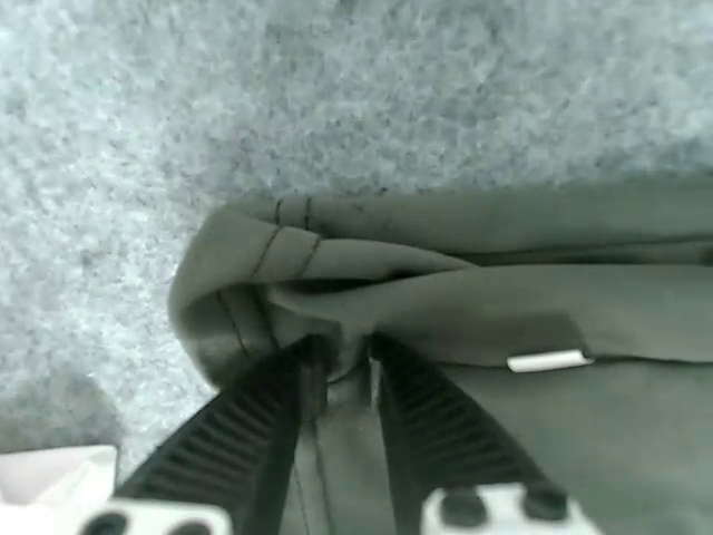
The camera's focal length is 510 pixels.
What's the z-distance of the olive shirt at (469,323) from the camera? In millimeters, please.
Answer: 116
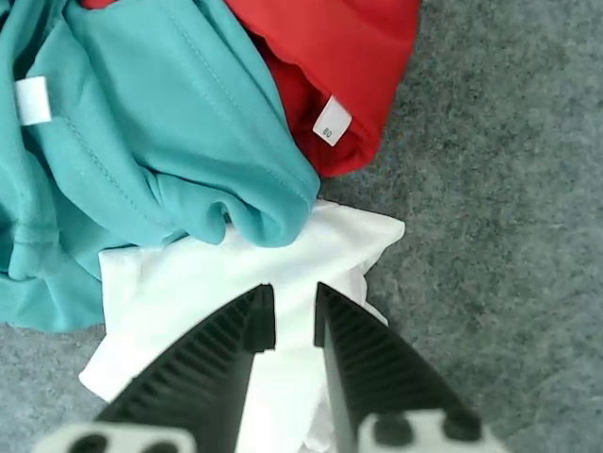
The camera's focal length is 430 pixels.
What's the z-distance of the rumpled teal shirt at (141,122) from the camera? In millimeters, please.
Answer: 127
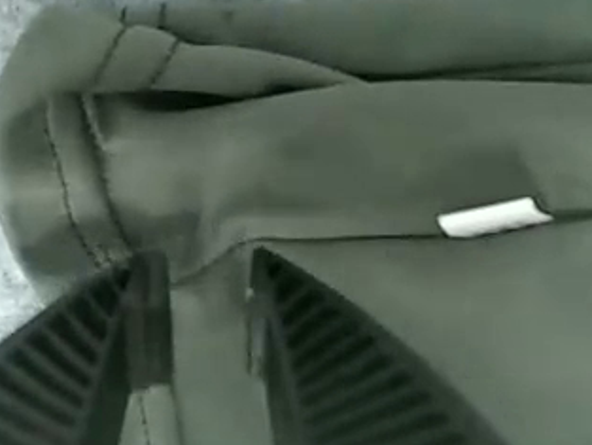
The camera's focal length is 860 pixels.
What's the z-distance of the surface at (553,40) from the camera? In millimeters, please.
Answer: 154
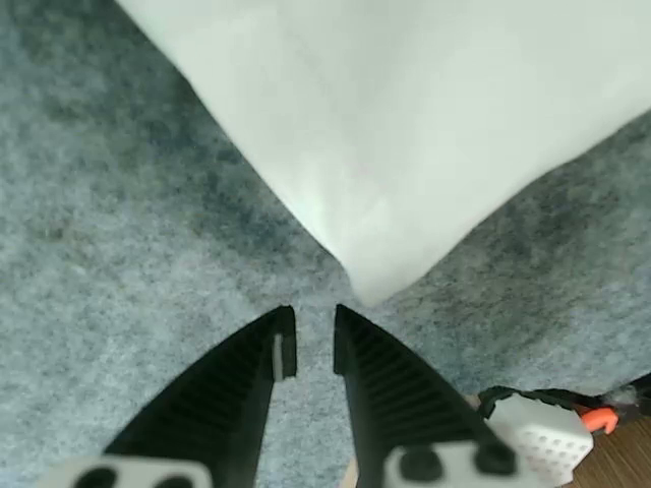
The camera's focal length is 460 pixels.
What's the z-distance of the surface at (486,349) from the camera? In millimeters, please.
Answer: 172
